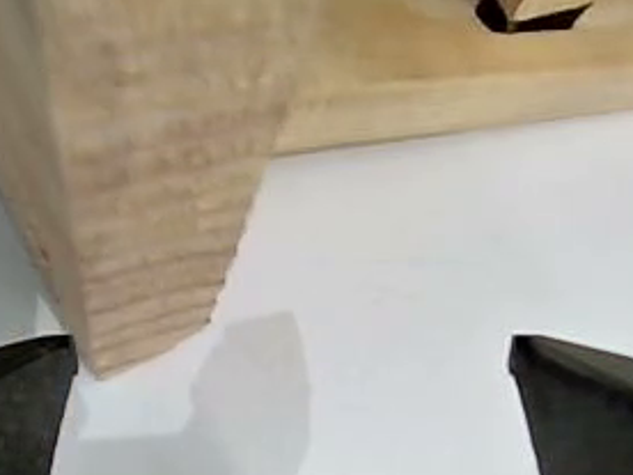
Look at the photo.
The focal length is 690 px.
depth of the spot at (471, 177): 17.8 cm
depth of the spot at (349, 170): 16.8 cm
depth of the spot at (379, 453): 13.7 cm
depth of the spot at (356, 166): 16.9 cm
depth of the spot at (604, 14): 18.7 cm
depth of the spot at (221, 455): 12.9 cm
